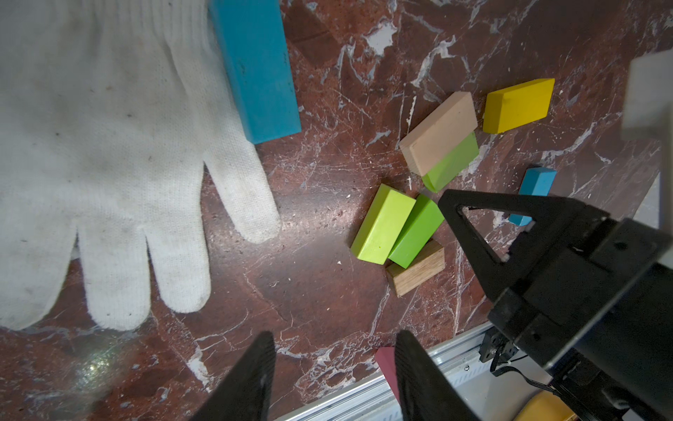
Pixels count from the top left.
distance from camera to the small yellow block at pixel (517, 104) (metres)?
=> I'd say 0.194 metres.
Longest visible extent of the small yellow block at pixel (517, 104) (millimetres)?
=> About 63 millimetres.
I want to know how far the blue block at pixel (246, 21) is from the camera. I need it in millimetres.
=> It's about 107 millimetres away.
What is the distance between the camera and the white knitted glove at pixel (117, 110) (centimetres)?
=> Maybe 11.1 centimetres.
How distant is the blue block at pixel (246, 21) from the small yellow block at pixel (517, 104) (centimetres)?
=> Close to 21.0 centimetres.
